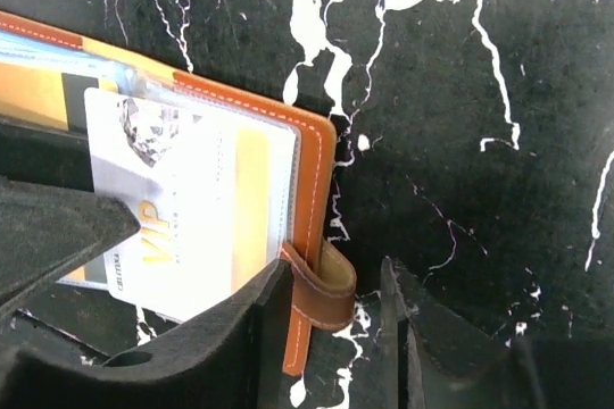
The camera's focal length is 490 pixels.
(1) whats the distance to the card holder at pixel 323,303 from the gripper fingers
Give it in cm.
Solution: 1.4 cm.
